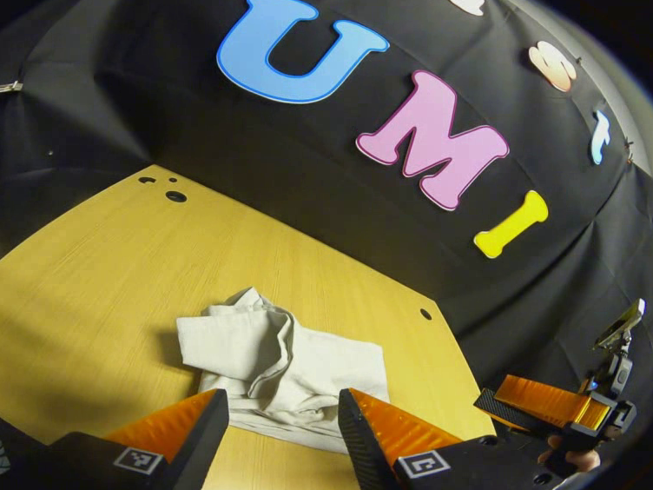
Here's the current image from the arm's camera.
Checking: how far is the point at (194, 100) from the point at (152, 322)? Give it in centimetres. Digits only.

54.3

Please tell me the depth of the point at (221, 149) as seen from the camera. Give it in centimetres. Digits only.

61.4

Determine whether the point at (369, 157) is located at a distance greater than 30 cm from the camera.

Yes.

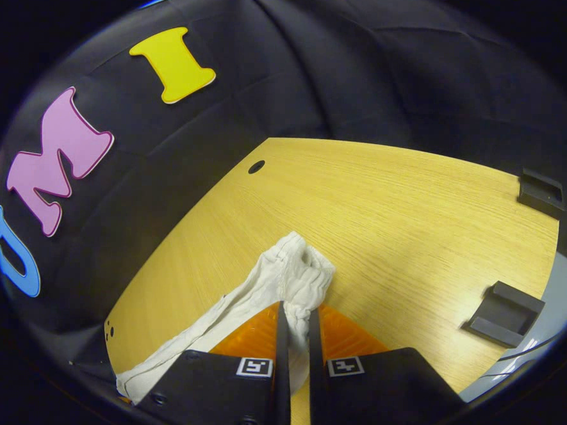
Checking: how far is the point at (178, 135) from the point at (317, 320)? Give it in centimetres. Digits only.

56.2

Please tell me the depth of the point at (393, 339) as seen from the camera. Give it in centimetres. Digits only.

12.5

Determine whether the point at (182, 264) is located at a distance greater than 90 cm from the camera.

No.

